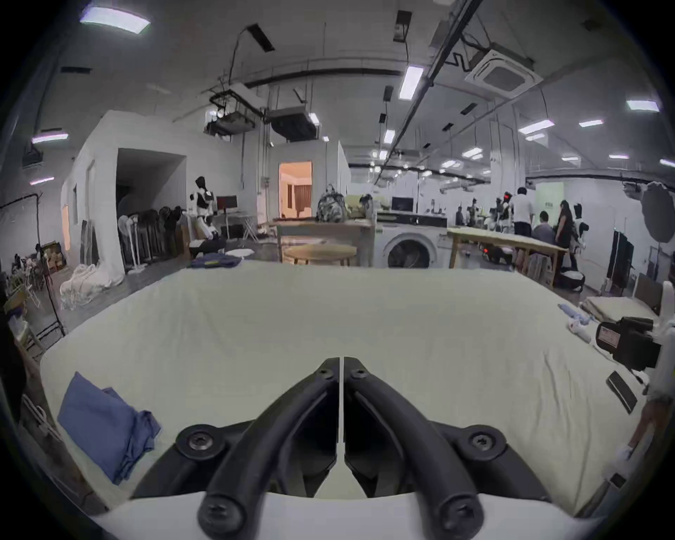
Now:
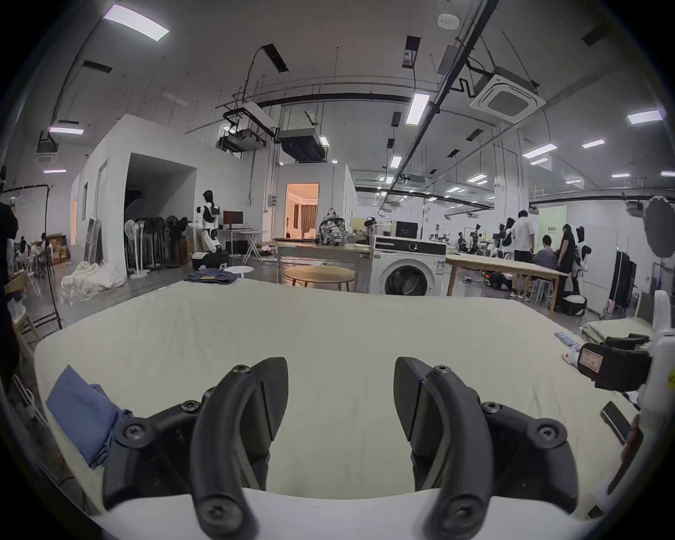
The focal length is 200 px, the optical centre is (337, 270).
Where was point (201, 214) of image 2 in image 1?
[195, 201]
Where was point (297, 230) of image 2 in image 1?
[292, 210]
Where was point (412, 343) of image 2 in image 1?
[425, 314]
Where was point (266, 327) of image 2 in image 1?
[278, 307]
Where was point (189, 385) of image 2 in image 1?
[207, 374]
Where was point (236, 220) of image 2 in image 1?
[230, 205]
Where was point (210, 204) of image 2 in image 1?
[203, 190]
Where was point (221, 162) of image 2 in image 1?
[210, 148]
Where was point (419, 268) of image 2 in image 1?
[421, 241]
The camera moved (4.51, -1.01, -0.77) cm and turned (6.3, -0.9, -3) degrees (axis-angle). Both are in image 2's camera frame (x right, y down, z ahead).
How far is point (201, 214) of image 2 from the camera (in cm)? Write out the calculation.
Same point in image 1: (195, 201)
Lens distortion: too large to triangulate
Estimated depth: about 307.2 cm
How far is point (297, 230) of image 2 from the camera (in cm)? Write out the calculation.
Same point in image 1: (292, 210)
Lens distortion: small
Without the rotation = (292, 210) rotated by (-6.3, 0.9, 3) degrees = (299, 231)
Disparity in x = 299 - 297 = 2 px, too small to triangulate
Estimated depth: about 717.1 cm
